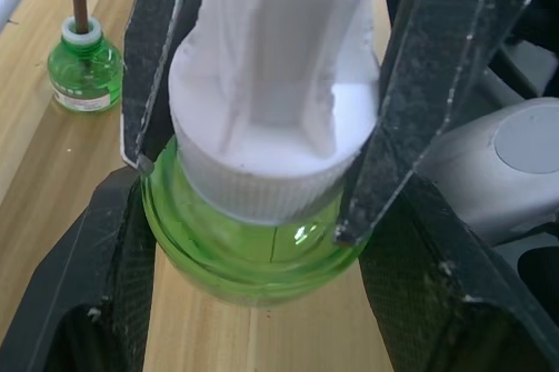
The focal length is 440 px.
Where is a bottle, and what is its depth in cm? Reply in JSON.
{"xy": [85, 61], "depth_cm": 26.6}
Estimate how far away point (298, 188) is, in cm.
6.0
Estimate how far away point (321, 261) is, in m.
0.074
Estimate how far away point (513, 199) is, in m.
0.328
